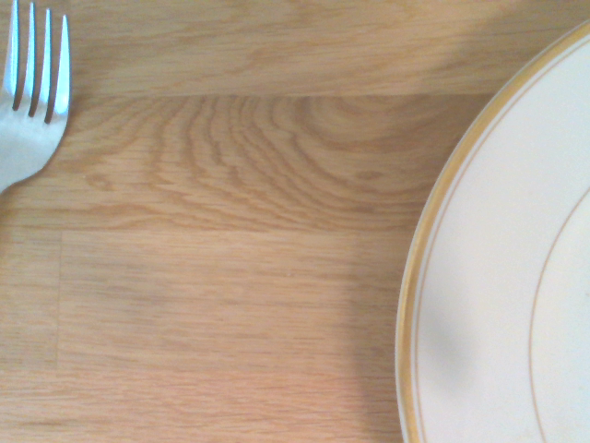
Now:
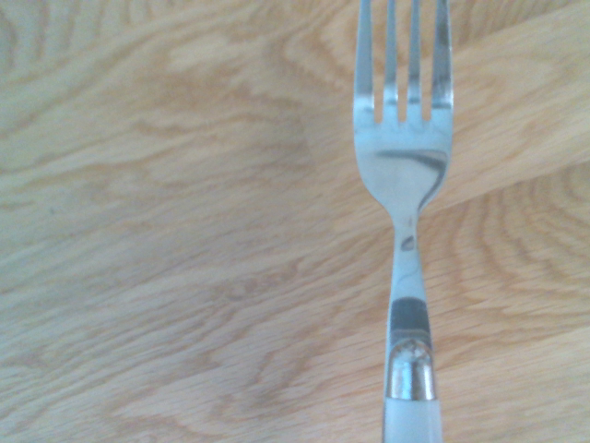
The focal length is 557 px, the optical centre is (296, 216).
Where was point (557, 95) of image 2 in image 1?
[288, 33]
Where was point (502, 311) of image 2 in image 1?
[183, 196]
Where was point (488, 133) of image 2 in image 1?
[223, 46]
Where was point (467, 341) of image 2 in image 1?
[147, 212]
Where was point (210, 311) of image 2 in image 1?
out of view
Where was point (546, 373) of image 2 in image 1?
[199, 255]
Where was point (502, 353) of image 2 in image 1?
[171, 229]
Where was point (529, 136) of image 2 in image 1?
[255, 59]
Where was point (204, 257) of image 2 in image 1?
out of view
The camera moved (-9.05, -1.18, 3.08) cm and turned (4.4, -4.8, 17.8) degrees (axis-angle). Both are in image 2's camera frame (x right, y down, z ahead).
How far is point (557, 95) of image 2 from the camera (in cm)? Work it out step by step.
In image 1: (288, 33)
Lens distortion: small
Corrected for the turn = (288, 33) rotated by (-4.4, 4.8, -17.8) degrees = (286, 83)
Shift in x = 286 − 557 = -271 px
Pixels from centre = 286 − 296 = -10 px
Depth = (focal length × move right − pixels from centre × move ahead) ÷ shift = (557 × (-9.05) − (-10) × 3.08) ÷ (-271) = (-5040.85 − (-30.8)) ÷ (-271) = -5010.05 ÷ (-271) = 18.5 cm
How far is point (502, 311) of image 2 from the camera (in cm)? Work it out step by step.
In image 1: (183, 196)
Lens distortion: small
Corrected for the turn = (183, 196) rotated by (-4.4, 4.8, -17.8) degrees = (236, 266)
Shift in x = 236 − 502 = -266 px
Pixels from centre = 236 − 296 = -60 px
Depth = (focal length × move right − pixels from centre × move ahead) ÷ shift = (557 × (-9.05) − (-60) × 3.08) ÷ (-266) = (-5040.85 − (-184.8)) ÷ (-266) = -4856.05 ÷ (-266) = 18.3 cm
